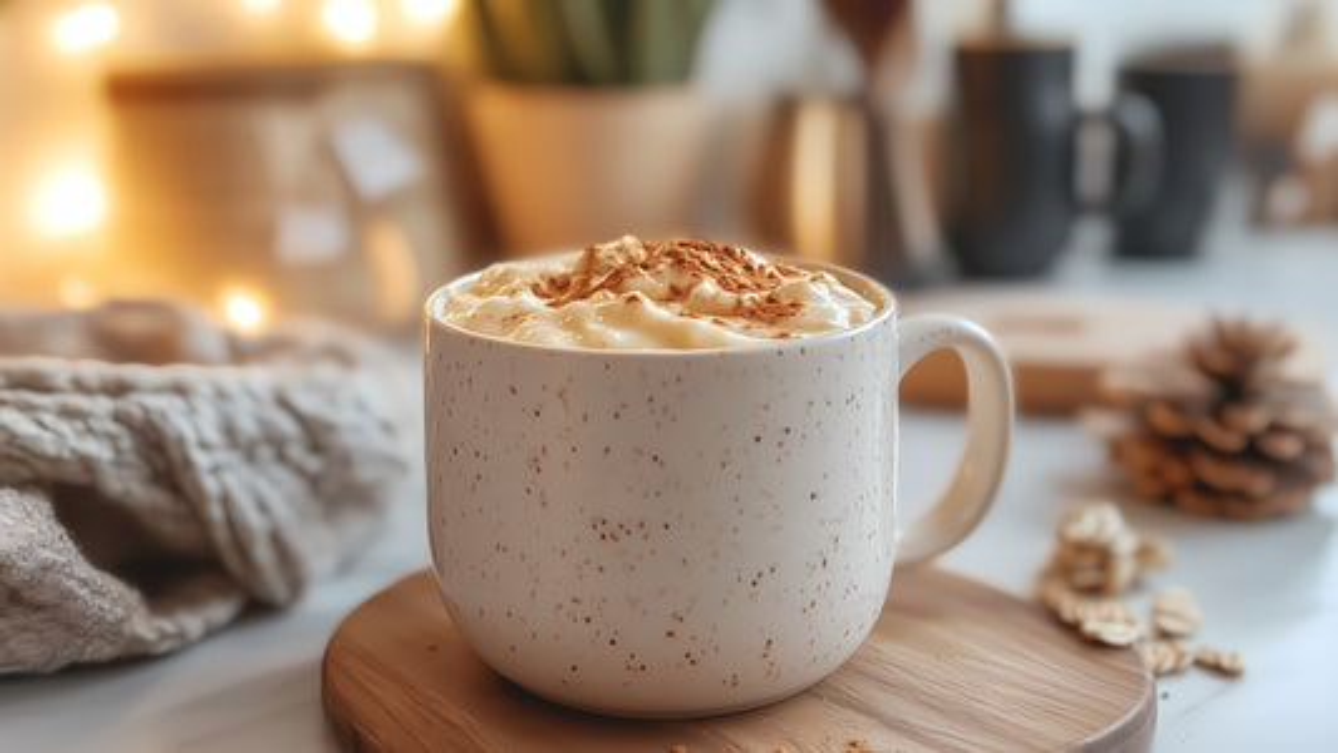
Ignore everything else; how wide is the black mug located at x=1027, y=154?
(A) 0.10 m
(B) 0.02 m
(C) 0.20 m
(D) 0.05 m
(A) 0.10 m
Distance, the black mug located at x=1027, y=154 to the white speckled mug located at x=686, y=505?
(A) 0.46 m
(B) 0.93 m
(A) 0.46 m
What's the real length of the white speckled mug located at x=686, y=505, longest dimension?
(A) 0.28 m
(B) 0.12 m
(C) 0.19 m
(B) 0.12 m
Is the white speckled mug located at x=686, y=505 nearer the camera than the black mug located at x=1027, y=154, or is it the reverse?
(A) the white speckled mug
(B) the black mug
(A) the white speckled mug
